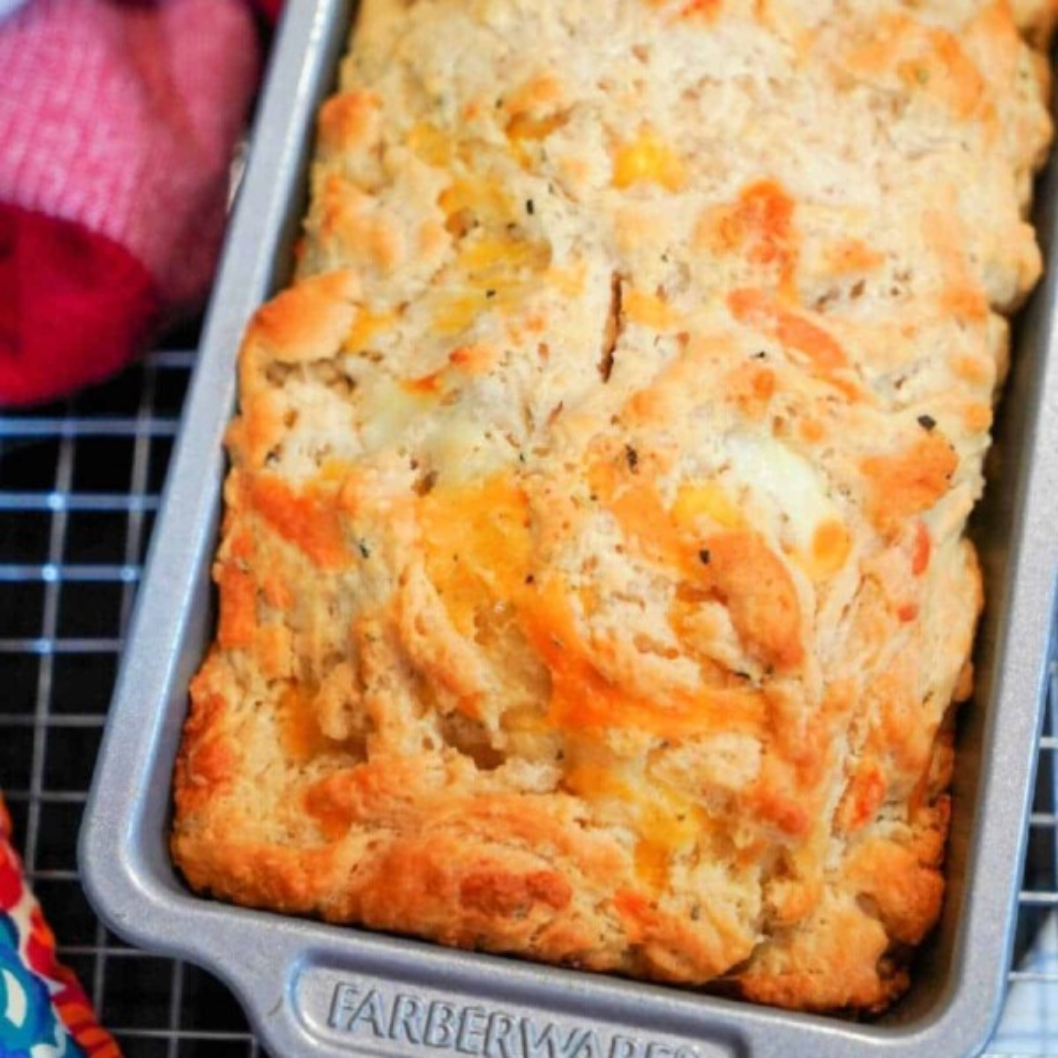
Between point (87, 196) and point (953, 891), the one closer to the camera is point (953, 891).
The estimated depth of the white melted cheese near (780, 485) from the camera is 0.316m.
The white melted cheese near (780, 485) and the orange cheese patch near (616, 700) sit about 0.038m from each other.
Point (99, 817) and point (427, 450) are 0.068m apart.
